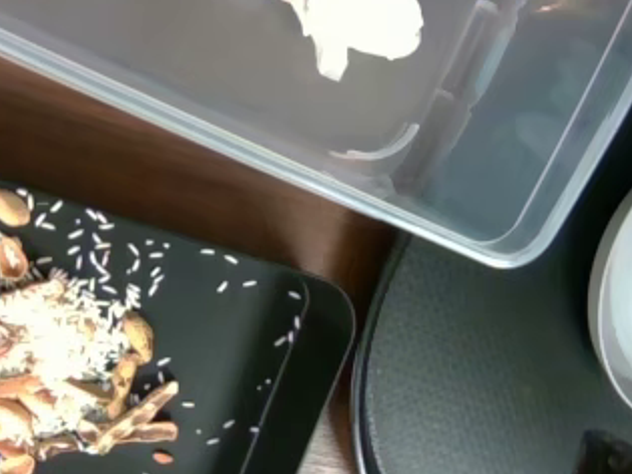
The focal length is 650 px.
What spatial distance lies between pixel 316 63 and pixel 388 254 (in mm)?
106

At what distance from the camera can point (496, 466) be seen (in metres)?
0.400

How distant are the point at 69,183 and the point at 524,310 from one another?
25.6cm

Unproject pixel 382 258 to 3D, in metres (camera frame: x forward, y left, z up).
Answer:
(0.349, -0.034, -0.011)

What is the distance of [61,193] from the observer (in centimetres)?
29.1

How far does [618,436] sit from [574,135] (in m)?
0.255

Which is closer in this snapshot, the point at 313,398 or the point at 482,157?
the point at 482,157

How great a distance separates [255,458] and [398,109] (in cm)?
19.5

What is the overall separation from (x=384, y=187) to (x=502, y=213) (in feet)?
0.264

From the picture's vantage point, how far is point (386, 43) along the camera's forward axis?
278 millimetres

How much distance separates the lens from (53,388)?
0.299 metres

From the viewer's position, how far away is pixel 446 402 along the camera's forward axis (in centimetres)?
37.8

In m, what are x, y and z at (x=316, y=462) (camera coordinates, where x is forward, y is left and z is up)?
(0.365, 0.001, -0.126)

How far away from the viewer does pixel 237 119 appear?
0.303m

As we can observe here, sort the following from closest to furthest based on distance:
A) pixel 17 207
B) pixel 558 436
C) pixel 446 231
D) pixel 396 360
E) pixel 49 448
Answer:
pixel 446 231
pixel 17 207
pixel 49 448
pixel 396 360
pixel 558 436

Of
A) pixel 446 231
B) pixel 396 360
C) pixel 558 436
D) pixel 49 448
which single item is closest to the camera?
pixel 446 231

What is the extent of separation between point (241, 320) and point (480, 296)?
0.134 meters

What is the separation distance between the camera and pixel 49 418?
0.994 ft

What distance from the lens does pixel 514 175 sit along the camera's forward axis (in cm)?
26.6

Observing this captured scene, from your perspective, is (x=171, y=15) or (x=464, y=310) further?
(x=464, y=310)

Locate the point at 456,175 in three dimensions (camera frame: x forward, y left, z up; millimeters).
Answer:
(306, -64, 28)

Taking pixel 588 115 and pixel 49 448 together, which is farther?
pixel 49 448

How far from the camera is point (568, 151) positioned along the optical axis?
24.8 centimetres
